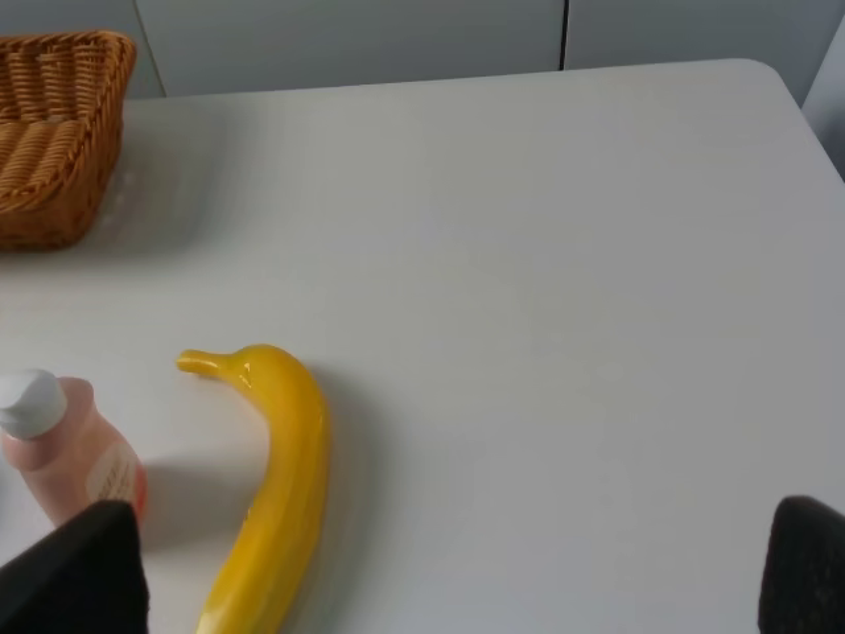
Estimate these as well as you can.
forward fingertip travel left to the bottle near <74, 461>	0.204 m.
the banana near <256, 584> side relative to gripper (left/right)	Left.
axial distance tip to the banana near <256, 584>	0.182 m.
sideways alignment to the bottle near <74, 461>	Left by 0.148 m.
